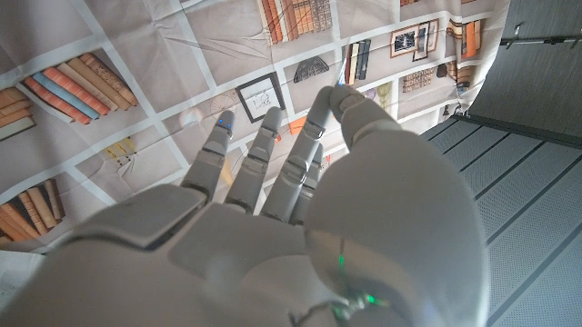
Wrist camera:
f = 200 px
the spot at 371,47 distance from viewpoint (metres)	0.616
the spot at 452,52 observed depth (metres)	0.757
larger camera distance the spot at 244,200 or the spot at 117,157	spot at 117,157
camera range to the spot at 510,48 (metres)	1.447
the spot at 107,190 observed depth (metres)	0.504
the spot at 487,95 camera depth (metres)	1.696
d(the spot at 117,157, the spot at 107,190) (metres)	0.088
